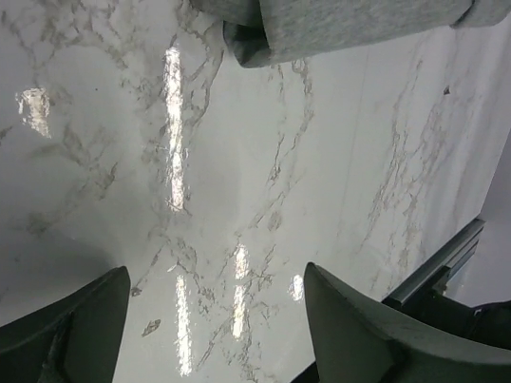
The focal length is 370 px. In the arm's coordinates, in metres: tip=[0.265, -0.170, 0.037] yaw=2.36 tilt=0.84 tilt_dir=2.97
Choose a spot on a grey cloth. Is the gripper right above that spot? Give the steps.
Grey cloth: at (267, 32)
Spot straight below the gripper: (169, 249)
Error right in the image ≈ 0.031 m
Error up in the image ≈ 0.088 m
Image right, in the arm's axes = (cos(yaw), sin(yaw)) = (cos(2.36), sin(2.36)) = (-0.710, 0.704)
Image up, in the arm's axes = (-sin(yaw), cos(yaw)) = (-0.704, -0.710)
Move = error right × image right + error up × image up = 0.031 × (-0.710, 0.704) + 0.088 × (-0.704, -0.710) = (-0.084, -0.041) m
Target = tip + move = (0.265, -0.170) + (-0.084, -0.041) = (0.181, -0.211) m
Length of the move = √((-0.084)² + (-0.041)²) = 0.093 m
Lined up (within 0.02 m)? 0.093 ≥ 0.02, so no
